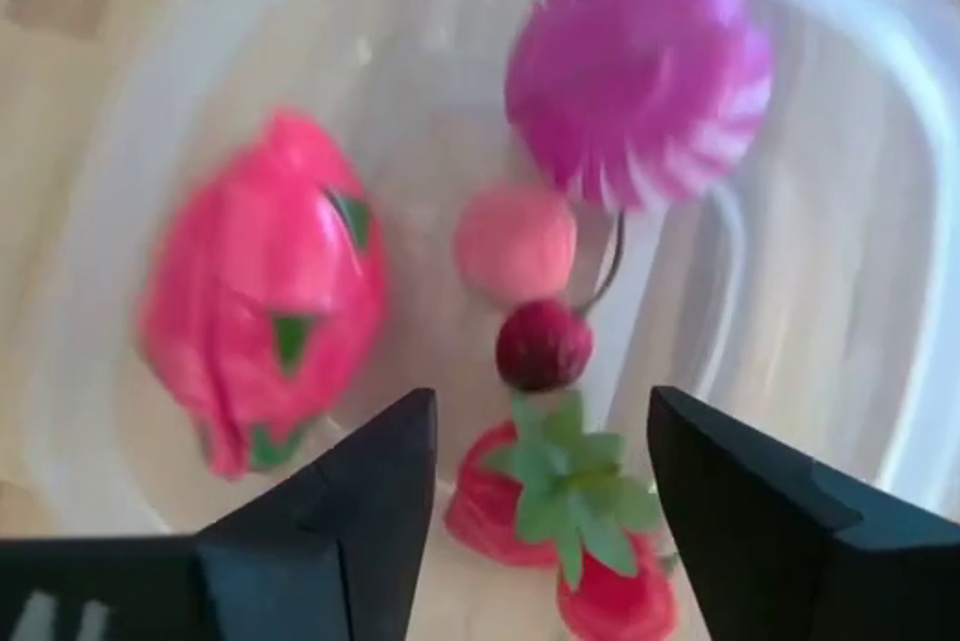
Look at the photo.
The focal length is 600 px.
how wide would u say the dark red cherry @ (541,346) is
[inches] Roughly is fine.

1 in

distance from the dark red cherry @ (541,346) to the small peach-pink ball @ (516,241) (inches)? Roughly is fine.

1 in

Find the distance between the dark red cherry @ (541,346) and the camera. [inches] Roughly is fine.

6 in

Give me the range from the camera to the small peach-pink ball @ (516,241). [inches] Roughly is fine.

6 in

